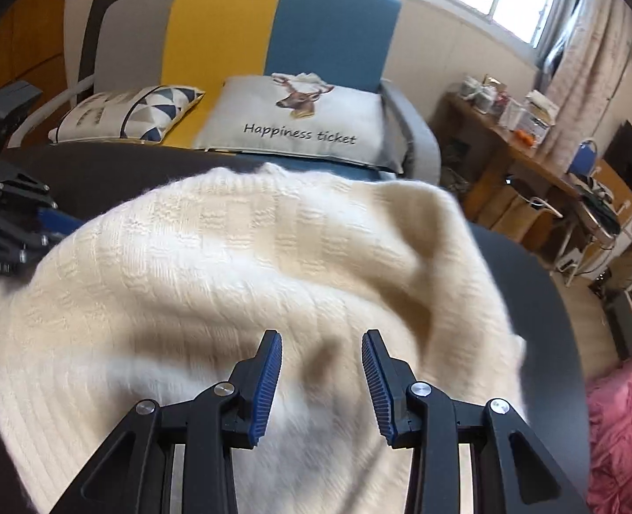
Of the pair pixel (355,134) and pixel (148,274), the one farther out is pixel (355,134).
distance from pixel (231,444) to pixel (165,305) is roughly 0.11 meters
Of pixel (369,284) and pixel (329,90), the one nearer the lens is pixel (369,284).
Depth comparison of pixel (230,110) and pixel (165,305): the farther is pixel (230,110).
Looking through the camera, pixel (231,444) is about 0.07 meters away.
